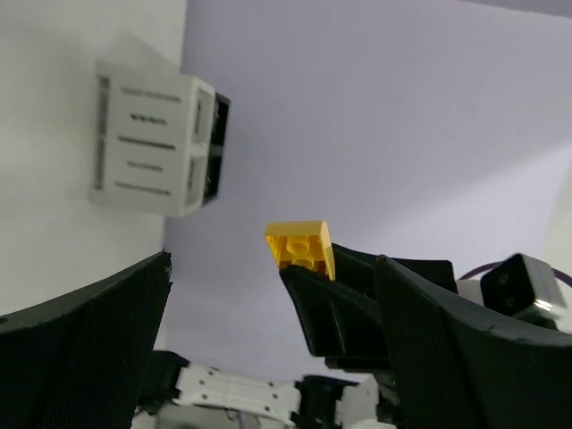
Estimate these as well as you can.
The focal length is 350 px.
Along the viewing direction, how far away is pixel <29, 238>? approx. 38.3 cm
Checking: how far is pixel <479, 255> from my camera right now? approx. 80.6 cm
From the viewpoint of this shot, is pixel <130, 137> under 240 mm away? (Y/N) N
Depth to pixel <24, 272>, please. approx. 38.3 cm
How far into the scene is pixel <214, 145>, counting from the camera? approx. 59.6 cm
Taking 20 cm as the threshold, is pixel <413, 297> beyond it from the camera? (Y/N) N
